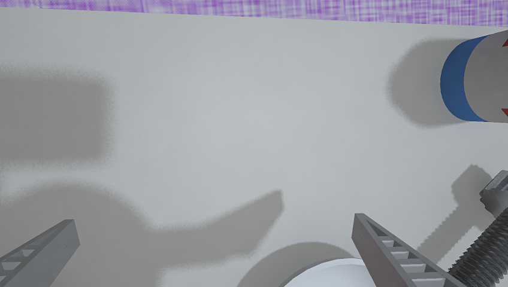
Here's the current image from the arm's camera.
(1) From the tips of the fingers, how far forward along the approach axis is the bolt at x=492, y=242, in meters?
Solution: 0.030 meters
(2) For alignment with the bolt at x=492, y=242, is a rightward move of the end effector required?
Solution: Yes
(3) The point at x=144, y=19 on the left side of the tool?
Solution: Yes
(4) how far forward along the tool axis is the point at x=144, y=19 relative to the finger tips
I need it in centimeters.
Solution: 4.9 centimeters
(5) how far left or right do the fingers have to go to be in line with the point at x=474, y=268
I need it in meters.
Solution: 0.132 meters to the right
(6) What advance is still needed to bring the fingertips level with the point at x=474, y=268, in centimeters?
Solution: 2.2 centimeters
